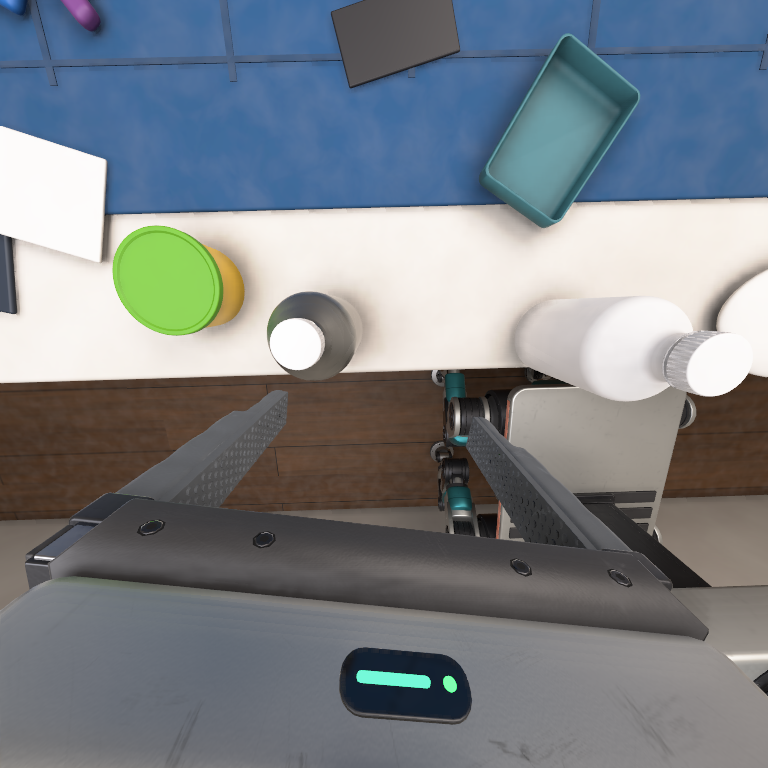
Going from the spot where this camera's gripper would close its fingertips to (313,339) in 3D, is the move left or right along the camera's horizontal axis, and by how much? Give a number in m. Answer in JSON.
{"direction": "left", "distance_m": 0.054}

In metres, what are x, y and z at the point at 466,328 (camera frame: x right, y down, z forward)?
(0.117, -0.078, 0.414)

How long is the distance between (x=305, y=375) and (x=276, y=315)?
0.063 metres

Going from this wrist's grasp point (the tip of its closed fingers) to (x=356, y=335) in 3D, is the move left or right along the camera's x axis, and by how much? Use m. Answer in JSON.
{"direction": "left", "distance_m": 0.025}

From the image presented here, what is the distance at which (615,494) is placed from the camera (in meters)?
0.642

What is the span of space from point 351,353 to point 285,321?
79 mm

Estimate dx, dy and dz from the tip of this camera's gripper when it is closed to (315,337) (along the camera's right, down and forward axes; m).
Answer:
(-0.052, -0.063, 0.030)

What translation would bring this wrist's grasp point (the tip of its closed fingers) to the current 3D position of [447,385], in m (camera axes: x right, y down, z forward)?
(0.197, -0.021, 0.689)

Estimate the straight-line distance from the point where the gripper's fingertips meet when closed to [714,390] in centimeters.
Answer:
24.1

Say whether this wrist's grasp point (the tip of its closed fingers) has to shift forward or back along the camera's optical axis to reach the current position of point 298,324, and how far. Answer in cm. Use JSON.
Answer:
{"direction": "forward", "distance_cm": 2.7}

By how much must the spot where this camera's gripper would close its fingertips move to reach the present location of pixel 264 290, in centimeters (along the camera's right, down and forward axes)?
(-15.9, -15.2, 19.1)

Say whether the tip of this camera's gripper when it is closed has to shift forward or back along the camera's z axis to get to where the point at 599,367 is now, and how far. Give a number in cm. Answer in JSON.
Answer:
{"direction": "forward", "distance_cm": 5.9}

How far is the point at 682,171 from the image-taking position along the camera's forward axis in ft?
1.190

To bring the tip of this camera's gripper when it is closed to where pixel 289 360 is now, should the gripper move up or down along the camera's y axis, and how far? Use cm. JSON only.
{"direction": "up", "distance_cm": 4.5}

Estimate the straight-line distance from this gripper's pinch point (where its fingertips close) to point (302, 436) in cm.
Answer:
111.2

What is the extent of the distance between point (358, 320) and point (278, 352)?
0.461ft

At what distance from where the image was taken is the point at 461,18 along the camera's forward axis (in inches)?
12.68

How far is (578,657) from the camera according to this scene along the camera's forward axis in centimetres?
5.0

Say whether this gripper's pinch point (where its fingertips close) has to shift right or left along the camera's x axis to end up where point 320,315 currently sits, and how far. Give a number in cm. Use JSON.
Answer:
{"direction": "left", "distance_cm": 5.5}

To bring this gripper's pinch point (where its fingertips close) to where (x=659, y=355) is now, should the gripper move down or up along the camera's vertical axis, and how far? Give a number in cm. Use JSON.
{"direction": "up", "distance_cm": 4.8}
